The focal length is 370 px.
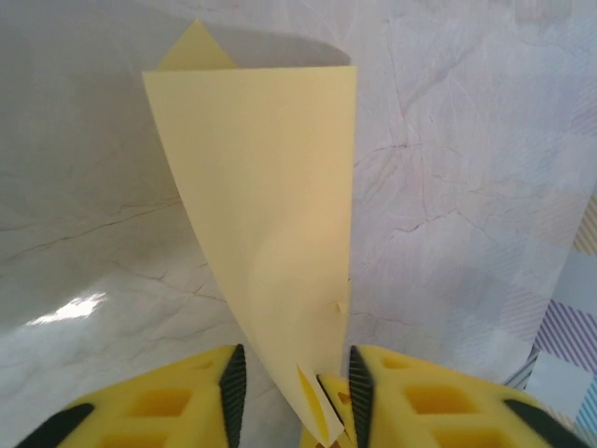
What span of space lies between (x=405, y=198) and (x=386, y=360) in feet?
0.433

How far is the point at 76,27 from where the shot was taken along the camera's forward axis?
0.275ft

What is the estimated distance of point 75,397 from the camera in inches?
4.35

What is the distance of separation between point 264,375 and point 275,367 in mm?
14

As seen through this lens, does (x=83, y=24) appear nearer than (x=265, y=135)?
Yes

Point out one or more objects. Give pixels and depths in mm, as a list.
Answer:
- paper (270, 187): 127 mm

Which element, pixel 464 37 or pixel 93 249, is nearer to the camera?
pixel 93 249

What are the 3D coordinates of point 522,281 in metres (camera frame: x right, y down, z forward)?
(0.257, 0.063, 0.407)

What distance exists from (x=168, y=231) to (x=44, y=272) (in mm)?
34

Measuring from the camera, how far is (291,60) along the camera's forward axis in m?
0.124

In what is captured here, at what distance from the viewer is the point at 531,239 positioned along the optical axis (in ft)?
1.243

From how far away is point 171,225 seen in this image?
11.4 cm

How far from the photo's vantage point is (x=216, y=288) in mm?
133

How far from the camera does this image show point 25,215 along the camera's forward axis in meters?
0.088

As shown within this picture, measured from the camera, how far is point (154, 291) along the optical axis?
117 mm

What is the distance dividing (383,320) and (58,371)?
0.171m

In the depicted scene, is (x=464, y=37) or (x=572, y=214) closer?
(x=464, y=37)

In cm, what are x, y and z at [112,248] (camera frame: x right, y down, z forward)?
(-5.2, 0.7, 10.4)
